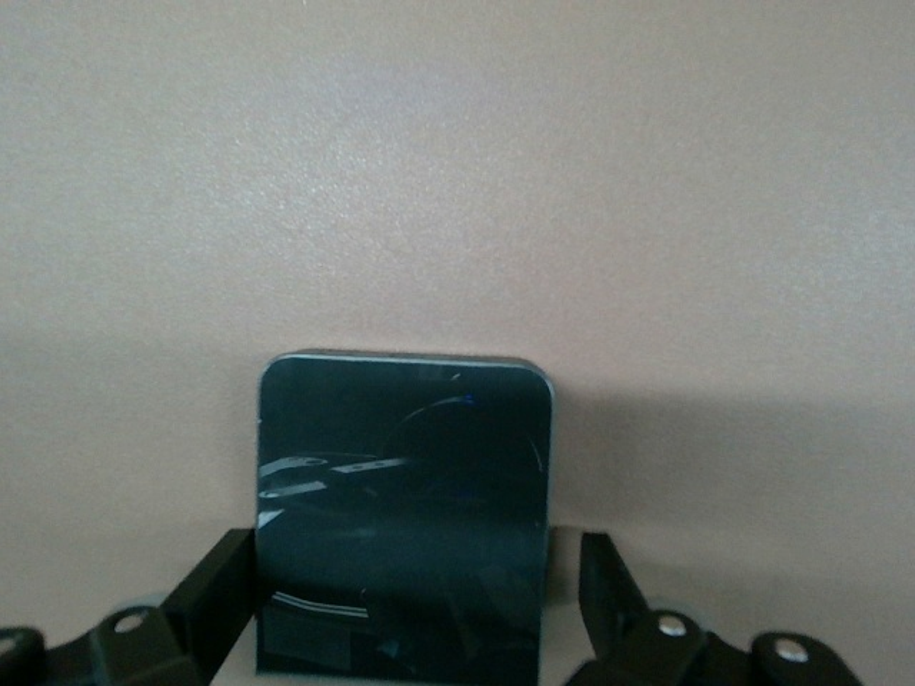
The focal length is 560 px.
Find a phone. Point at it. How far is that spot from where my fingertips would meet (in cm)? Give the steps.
Where the fingertips would meet: at (424, 546), depth ~ 16.4 cm
Phone: at (405, 465), depth ~ 13.6 cm
Ahead = object depth - fingertip depth = 13.6 - 16.4 = -2.8 cm
Right of the fingertips ~ -0.3 cm
Down from the fingertips ~ -3.0 cm
Distance = sqrt(ahead**2 + right**2 + down**2) = sqrt((-2.8)**2 + (-0.3)**2 + (-3.0)**2) = 4.1 cm
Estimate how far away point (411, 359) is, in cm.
13.6
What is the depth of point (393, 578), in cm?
13.7
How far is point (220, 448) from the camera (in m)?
0.153
